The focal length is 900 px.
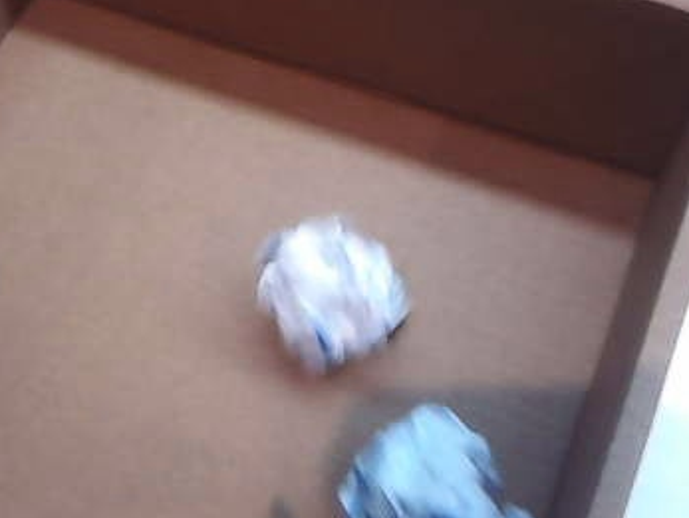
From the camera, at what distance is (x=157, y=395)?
222 millimetres

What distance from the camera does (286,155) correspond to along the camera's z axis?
9.72 inches

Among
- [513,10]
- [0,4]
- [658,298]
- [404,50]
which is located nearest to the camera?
[658,298]

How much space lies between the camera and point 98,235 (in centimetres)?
24.2

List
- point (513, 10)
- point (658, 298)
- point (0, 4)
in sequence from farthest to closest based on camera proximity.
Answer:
point (0, 4), point (513, 10), point (658, 298)

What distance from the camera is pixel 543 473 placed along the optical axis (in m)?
0.209

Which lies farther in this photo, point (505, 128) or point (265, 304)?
point (505, 128)

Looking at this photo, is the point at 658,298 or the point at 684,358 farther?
the point at 684,358

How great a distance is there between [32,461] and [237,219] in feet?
0.262

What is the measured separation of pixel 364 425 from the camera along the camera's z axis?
21.6 centimetres

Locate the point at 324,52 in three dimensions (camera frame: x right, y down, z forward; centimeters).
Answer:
(-0.5, -5.7, 24.7)

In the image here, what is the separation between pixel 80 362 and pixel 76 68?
3.63 inches

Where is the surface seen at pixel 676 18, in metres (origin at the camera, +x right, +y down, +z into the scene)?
(0.067, -0.049, 0.189)

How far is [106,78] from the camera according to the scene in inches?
10.31

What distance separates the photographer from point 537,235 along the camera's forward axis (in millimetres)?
232

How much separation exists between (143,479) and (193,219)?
69 mm

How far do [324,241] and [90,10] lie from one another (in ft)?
0.395

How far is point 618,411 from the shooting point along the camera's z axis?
15.9cm

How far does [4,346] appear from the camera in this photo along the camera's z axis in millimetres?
231

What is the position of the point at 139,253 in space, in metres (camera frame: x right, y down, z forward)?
(-0.055, -0.002, 0.238)

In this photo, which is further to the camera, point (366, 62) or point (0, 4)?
point (0, 4)

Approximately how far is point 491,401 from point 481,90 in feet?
0.258

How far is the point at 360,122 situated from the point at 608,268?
0.075 meters
